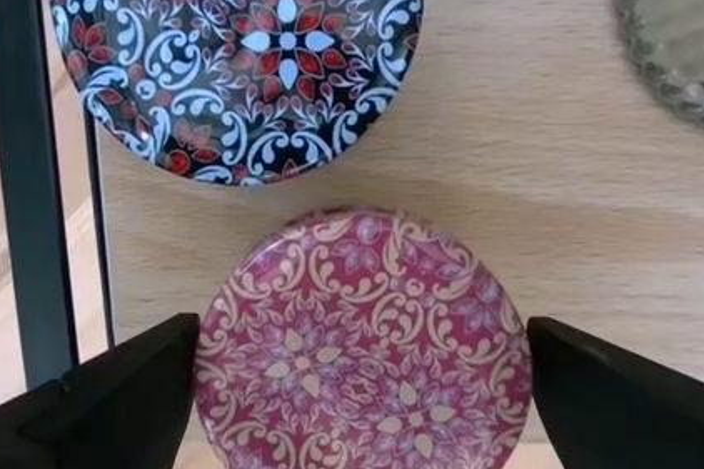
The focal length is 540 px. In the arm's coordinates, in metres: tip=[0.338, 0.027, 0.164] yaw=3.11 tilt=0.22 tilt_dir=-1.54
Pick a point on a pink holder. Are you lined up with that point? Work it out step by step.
Pink holder: at (362, 368)
Going straight down, the gripper lands at: (360, 338)
Error right in the image ≈ -0.001 m
Error up in the image ≈ 0.001 m
Image right, in the arm's axes = (cos(yaw), sin(yaw)) = (cos(3.11), sin(3.11)) = (-1.000, 0.032)
Image up, in the arm's axes = (-sin(yaw), cos(yaw)) = (-0.032, -1.000)
Move = error right · image right + error up · image up = -0.001 · (-1.000, 0.032) + 0.001 · (-0.032, -1.000) = (0.001, -0.001) m
Goal = tip + move = (0.338, 0.027) + (0.001, -0.001) = (0.339, 0.026) m
Distance to move = √(0.001² + (-0.001)²) = 0.001 m
Lined up (within 0.02 m)? 0.001 < 0.02, so yes
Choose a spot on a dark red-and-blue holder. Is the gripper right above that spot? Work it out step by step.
Dark red-and-blue holder: at (236, 40)
Going straight down, the gripper lands at: (360, 338)
Error right in the image ≈ -0.022 m
Error up in the image ≈ 0.054 m
Image right, in the arm's axes = (cos(yaw), sin(yaw)) = (cos(3.11), sin(3.11)) = (-1.000, 0.032)
Image up, in the arm's axes = (-sin(yaw), cos(yaw)) = (-0.032, -1.000)
Move = error right · image right + error up · image up = -0.022 · (-1.000, 0.032) + 0.054 · (-0.032, -1.000) = (0.020, -0.055) m
Goal = tip + move = (0.338, 0.027) + (0.020, -0.055) = (0.358, -0.028) m
Distance to move = √(0.020² + (-0.055)²) = 0.059 m
Lined up (within 0.02 m)? 0.059 ≥ 0.02, so no
